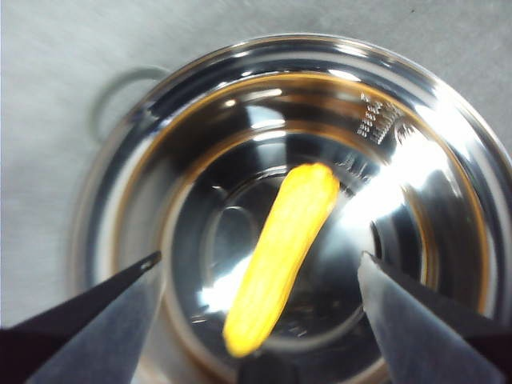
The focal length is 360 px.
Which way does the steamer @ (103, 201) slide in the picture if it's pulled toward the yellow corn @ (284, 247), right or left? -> right
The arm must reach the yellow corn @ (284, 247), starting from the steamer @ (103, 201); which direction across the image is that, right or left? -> right
